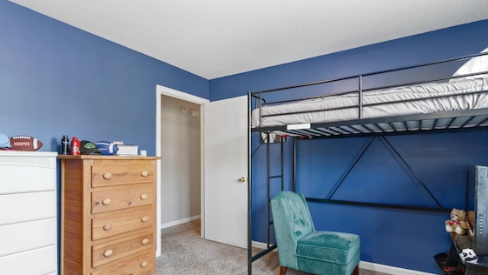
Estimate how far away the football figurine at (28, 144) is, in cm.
180.0
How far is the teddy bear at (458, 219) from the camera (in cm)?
213.3
